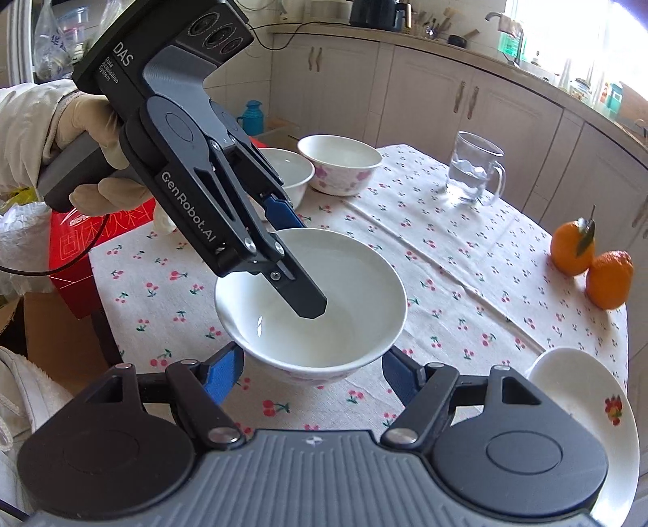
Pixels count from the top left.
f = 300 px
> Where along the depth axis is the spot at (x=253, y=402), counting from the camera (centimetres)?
19.0 centimetres from the camera.
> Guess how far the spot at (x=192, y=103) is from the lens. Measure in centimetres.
Estimated at 12.7 centimetres.
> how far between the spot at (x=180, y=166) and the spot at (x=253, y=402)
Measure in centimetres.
It comes to 15.7 centimetres.
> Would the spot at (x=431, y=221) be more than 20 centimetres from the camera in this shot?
yes
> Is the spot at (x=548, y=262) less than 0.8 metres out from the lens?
yes
